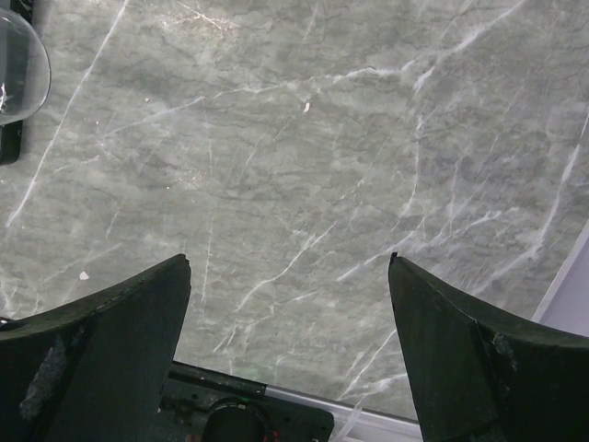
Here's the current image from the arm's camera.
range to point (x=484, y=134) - 29.1 centimetres
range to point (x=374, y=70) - 27.9 centimetres
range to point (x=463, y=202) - 30.9 centimetres
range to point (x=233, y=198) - 31.6 centimetres
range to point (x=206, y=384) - 37.9 centimetres
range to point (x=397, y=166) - 30.2 centimetres
